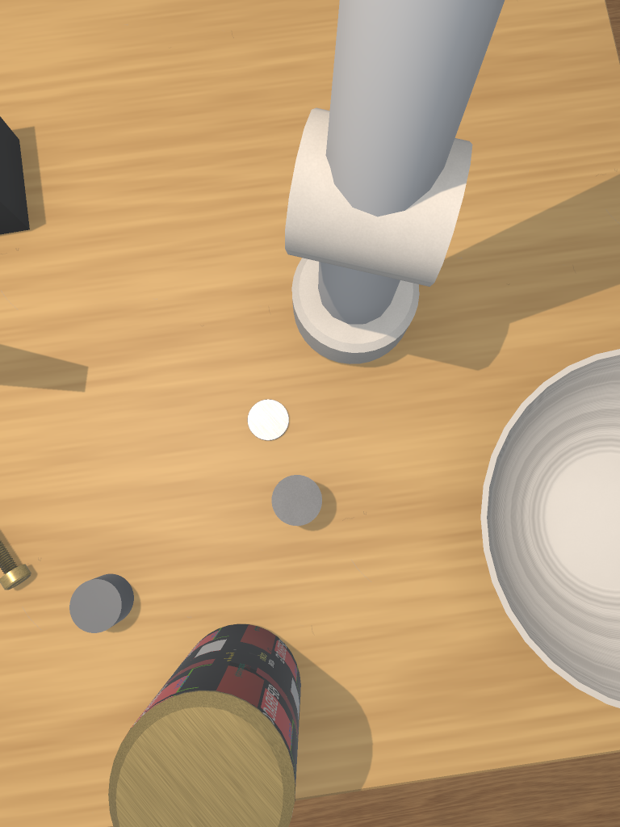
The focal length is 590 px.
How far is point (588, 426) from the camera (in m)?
0.33
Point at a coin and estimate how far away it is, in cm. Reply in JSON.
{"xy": [268, 420], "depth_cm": 34.3}
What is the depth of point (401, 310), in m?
0.32
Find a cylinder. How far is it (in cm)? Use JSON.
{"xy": [296, 500], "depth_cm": 31.0}
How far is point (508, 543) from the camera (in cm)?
31.4
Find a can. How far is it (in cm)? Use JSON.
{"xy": [215, 739], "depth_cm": 20.6}
